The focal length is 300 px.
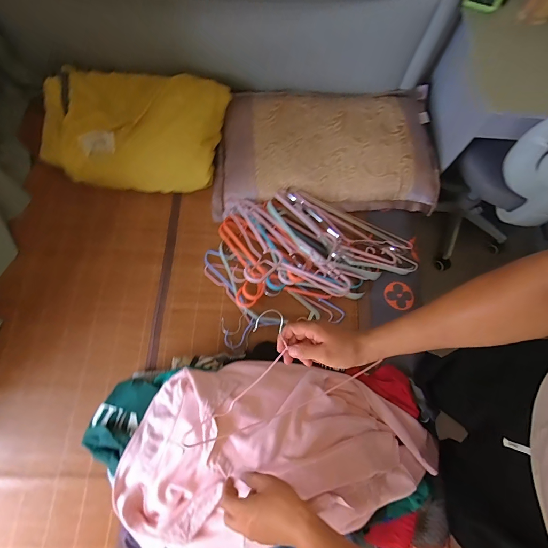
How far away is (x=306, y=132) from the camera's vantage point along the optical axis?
937 mm

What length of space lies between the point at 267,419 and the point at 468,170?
3.289 ft

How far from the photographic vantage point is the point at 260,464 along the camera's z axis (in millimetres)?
574

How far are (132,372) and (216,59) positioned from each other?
1.019m

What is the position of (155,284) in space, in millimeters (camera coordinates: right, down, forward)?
(-344, 30, 883)

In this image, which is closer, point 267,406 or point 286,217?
point 267,406

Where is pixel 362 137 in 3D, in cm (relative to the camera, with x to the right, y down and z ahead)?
(27.1, -41.8, 93.2)

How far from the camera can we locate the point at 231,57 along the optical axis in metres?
0.998

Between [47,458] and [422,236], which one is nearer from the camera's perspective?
[47,458]

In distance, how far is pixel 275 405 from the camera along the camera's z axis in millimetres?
632

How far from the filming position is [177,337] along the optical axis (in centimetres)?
84.3

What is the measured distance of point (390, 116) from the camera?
3.198 ft

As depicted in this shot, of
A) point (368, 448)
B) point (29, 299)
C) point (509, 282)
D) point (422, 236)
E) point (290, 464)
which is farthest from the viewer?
point (422, 236)

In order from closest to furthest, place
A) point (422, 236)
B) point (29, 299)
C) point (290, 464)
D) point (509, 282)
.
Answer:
point (509, 282) < point (290, 464) < point (29, 299) < point (422, 236)

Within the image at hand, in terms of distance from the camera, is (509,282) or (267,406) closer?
(509,282)

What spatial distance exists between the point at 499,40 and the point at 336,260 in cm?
83.7

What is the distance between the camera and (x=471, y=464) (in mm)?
723

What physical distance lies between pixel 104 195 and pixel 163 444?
0.749 metres

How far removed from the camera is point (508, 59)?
3.158ft

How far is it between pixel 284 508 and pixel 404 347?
273 mm

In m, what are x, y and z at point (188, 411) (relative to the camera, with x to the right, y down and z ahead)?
(-0.169, 0.271, 0.602)

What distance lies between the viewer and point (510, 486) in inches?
25.70

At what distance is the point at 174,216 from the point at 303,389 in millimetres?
633
